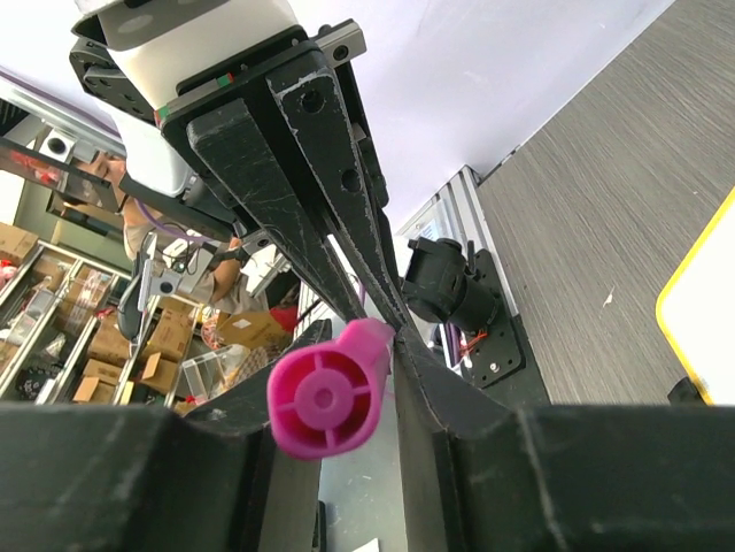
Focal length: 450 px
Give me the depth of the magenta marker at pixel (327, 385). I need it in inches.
2.6 inches
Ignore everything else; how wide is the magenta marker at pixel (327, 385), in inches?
0.7 inches
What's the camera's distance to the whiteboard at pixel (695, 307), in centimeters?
33.9 centimeters
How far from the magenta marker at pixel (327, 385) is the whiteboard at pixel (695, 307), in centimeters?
37.3 centimeters
